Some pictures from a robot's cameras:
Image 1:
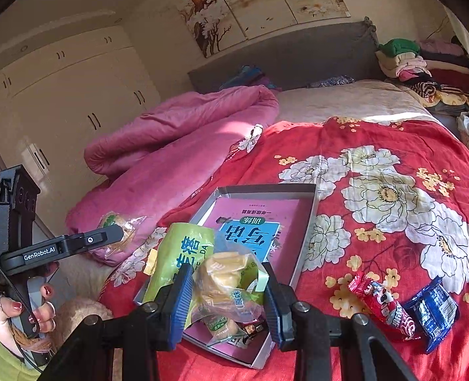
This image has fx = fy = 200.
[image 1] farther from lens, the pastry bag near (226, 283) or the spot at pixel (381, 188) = spot at pixel (381, 188)
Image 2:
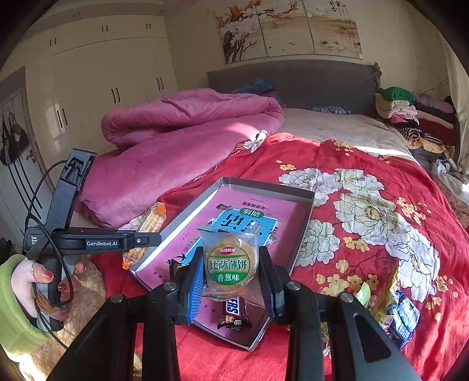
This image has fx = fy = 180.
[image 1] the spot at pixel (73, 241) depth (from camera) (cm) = 13.6
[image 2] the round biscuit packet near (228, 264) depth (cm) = 10.0
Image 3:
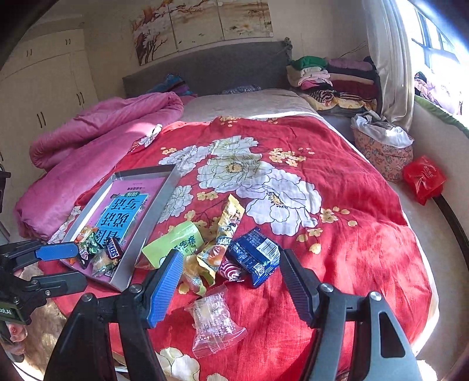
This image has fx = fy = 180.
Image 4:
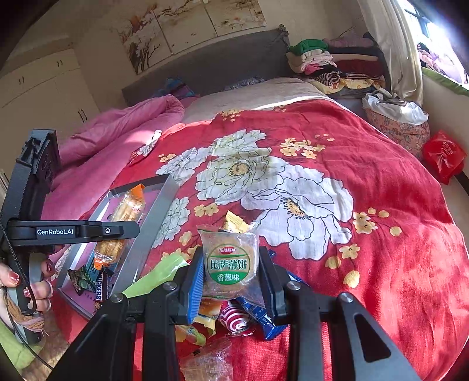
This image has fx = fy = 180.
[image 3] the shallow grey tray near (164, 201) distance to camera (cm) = 34.6
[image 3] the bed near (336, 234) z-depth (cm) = 22.4
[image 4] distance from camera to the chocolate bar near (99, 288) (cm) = 19.2
